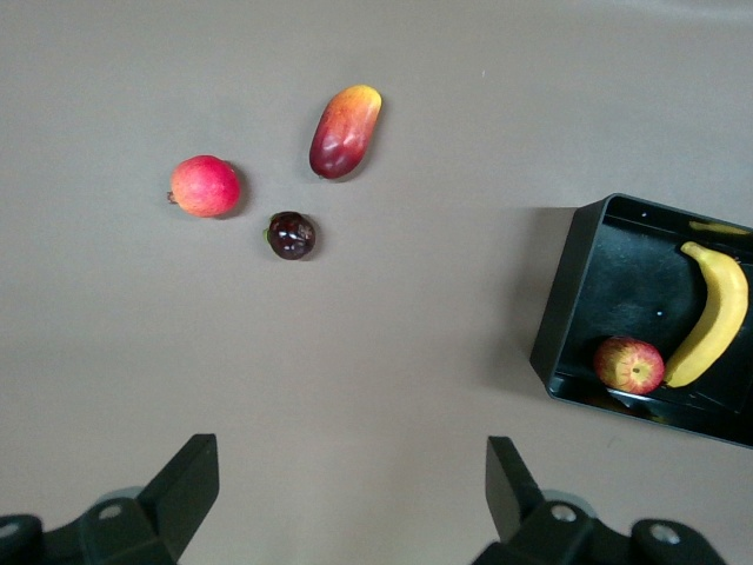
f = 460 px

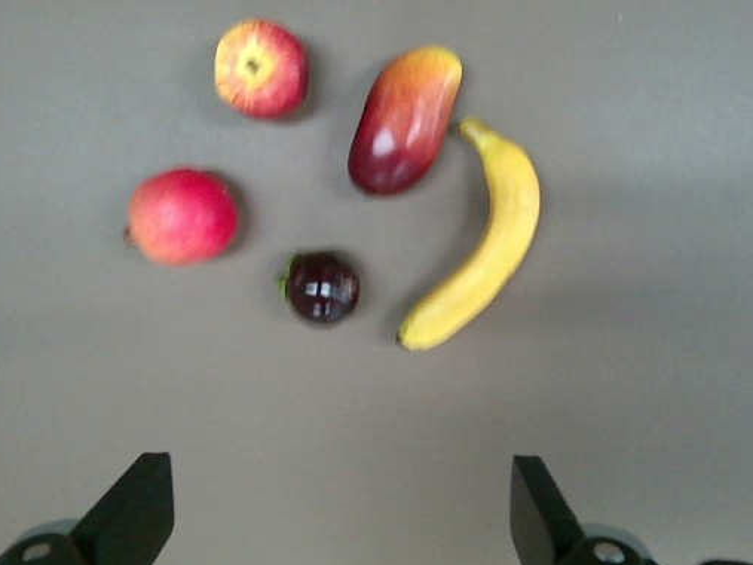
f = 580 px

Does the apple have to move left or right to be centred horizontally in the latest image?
Right.

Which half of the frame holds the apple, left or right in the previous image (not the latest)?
Right.

